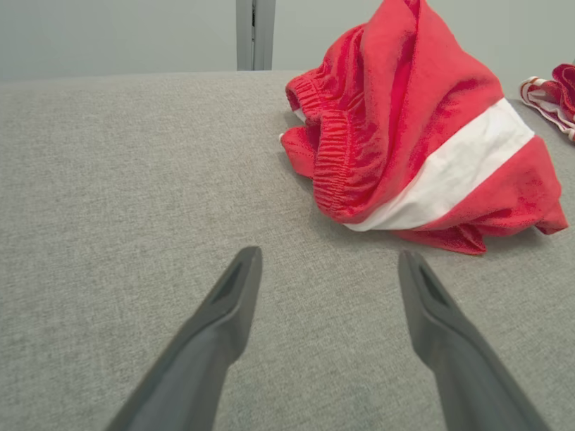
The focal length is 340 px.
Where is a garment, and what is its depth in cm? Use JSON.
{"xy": [417, 150], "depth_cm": 18.6}
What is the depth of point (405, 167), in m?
0.179
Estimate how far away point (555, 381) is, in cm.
16.9
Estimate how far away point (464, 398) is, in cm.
6.4
